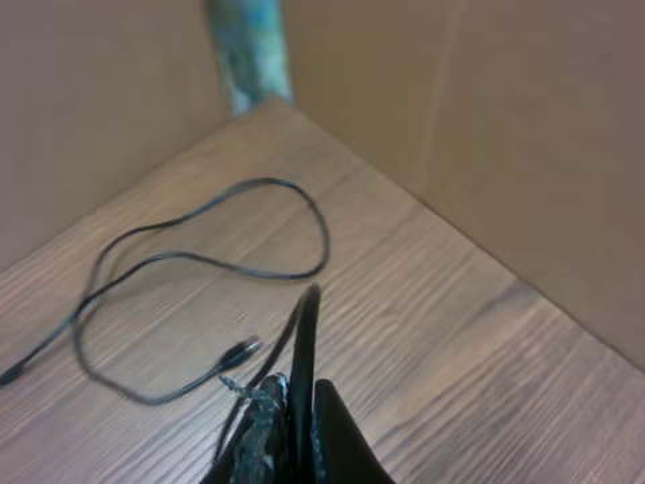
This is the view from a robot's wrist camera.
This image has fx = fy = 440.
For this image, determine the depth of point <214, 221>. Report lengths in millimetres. Somewhere near 482 mm.
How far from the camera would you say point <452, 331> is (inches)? Around 16.1 in.
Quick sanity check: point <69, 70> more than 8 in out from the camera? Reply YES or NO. YES
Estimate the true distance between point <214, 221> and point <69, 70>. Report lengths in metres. Close to 0.197 m.
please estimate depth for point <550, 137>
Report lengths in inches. Maybe 12.4 in.
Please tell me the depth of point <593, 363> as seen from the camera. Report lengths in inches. Point <593, 363> sits about 15.4 in away.
